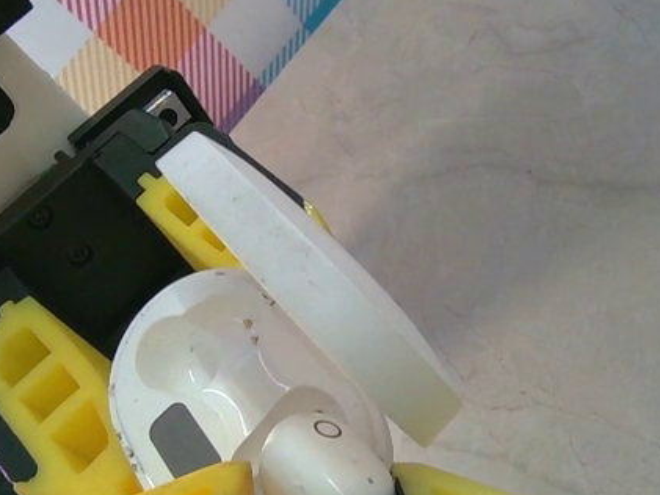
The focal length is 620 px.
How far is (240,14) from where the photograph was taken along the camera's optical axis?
0.702 metres

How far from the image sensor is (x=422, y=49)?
56.0cm

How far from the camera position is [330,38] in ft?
2.185

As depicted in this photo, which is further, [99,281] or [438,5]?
[438,5]

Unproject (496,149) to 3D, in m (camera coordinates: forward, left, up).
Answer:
(0.448, -0.119, 0.070)

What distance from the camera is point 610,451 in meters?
0.304

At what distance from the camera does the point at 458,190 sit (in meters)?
0.450

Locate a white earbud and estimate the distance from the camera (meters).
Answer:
(326, 472), 0.078 meters

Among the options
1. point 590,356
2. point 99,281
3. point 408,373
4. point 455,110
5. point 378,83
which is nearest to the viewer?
point 408,373

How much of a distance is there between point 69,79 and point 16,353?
0.580m

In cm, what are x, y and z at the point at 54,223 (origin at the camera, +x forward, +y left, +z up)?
(14.8, 6.7, 0.6)

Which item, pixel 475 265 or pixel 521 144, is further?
pixel 521 144

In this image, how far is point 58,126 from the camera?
6.24 inches

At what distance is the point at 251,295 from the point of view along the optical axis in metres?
0.115

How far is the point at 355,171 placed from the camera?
1.732 ft

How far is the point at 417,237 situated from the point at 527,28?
0.641ft

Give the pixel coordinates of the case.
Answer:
(185, 354)

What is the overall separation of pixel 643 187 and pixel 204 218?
0.352 meters
